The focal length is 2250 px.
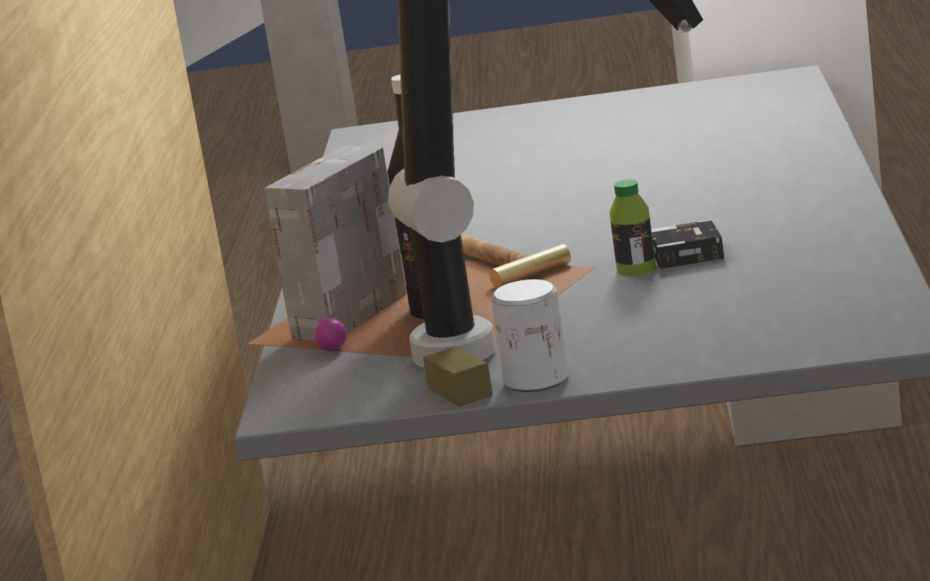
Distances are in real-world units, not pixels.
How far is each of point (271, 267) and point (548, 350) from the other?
283.1 cm

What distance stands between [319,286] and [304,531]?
1.213 meters

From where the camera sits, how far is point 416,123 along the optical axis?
254.4 cm

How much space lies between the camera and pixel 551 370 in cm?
251.3

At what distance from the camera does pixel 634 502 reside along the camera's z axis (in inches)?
149.37

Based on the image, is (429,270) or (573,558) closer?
(429,270)

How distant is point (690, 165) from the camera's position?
3249 mm

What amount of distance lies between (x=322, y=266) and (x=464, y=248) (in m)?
0.306

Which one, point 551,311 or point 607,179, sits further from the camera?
point 607,179

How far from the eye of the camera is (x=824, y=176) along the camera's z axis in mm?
3107

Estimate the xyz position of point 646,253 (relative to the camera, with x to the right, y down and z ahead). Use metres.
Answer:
(0.228, -0.047, 2.831)

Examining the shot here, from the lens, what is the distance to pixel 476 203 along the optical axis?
322.2 centimetres

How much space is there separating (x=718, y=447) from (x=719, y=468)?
89mm

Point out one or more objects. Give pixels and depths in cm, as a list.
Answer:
- can (530, 335): 249.4 cm
- hammer (514, 260): 289.5 cm

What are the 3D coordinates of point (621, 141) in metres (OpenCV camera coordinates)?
(0.238, -0.225, 3.413)

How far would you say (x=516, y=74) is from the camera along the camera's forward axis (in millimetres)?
6688

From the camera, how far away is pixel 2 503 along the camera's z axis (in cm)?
417.9

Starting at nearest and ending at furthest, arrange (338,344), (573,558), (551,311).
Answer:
(551,311) → (338,344) → (573,558)
